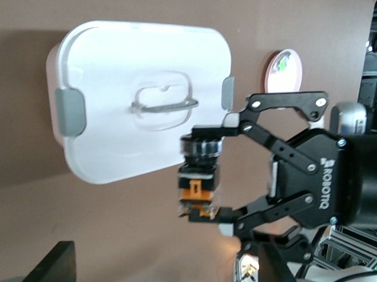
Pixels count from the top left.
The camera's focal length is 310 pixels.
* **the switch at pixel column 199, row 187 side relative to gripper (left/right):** Right
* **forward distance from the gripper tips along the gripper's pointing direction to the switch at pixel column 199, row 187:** 7.2 cm
